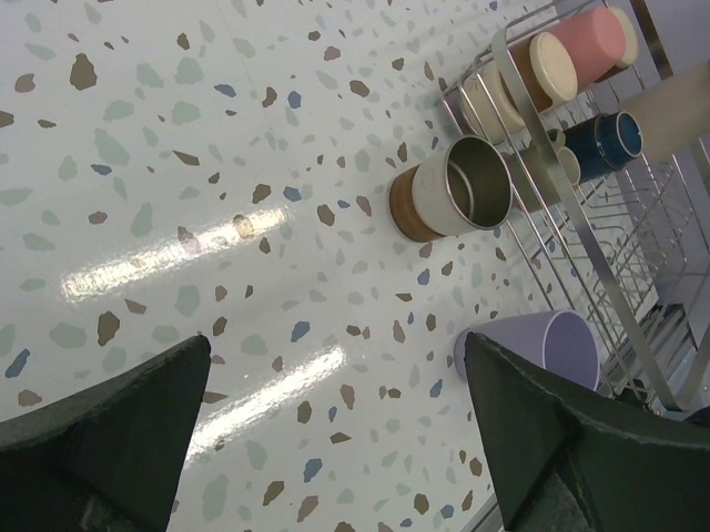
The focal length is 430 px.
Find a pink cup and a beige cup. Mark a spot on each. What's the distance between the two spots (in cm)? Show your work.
Pink cup: pixel (592, 38), depth ≈ 38.8 cm
Beige cup: pixel (449, 198), depth ≈ 32.2 cm
Gap in the image plane ≈ 21.4 cm
Depth gap = 38.8 - 32.2 = 6.6 cm
Total distance = √(gap in the image plane² + depth gap²) = √(21.4² + 6.6²) = 22.4 cm
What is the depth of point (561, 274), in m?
0.528
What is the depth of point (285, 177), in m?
0.342
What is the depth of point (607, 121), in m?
0.437
